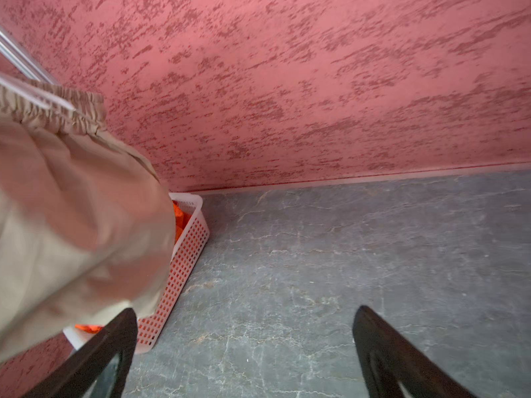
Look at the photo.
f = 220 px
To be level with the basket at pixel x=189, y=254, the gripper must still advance 34.4 cm.
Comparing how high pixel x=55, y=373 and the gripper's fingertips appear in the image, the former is lower.
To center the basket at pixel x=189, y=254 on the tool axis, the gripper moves 11.7 cm to the left and 26.6 cm down.
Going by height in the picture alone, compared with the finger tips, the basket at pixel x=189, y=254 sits higher.
